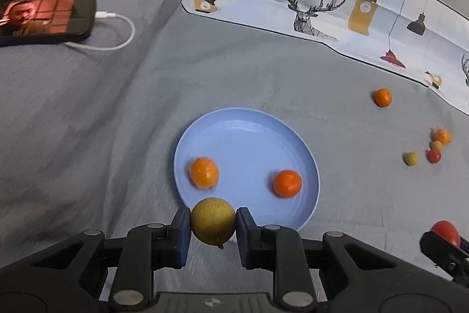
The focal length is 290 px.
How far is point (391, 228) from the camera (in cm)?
37.1
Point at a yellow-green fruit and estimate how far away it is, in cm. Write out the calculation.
Location: (213, 216)
Edge pixels: (204, 242), (221, 199)
Apparent span = √((221 - 204)² + (242 - 199)²) = 46 px
Actual span ≈ 2.2 cm
Depth = focal length · actual span / apparent span = 290 · 2.2 / 46 = 13.9 cm
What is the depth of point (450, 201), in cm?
41.9
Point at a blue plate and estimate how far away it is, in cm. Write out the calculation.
Location: (250, 146)
Edge pixels: (176, 147), (319, 183)
Apparent span = √((319 - 176)² + (183 - 147)²) = 147 px
Actual span ≈ 19.5 cm
Depth = focal length · actual span / apparent span = 290 · 19.5 / 147 = 38.5 cm
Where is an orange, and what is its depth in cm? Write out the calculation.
Location: (286, 183)
Edge pixels: (287, 170), (287, 198)
Apparent span = 198 - 170 = 28 px
Actual span ≈ 3.6 cm
Depth = focal length · actual span / apparent span = 290 · 3.6 / 28 = 37.3 cm
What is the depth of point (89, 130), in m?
0.29
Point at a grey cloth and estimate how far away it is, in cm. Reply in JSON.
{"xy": [51, 142], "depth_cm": 22.6}
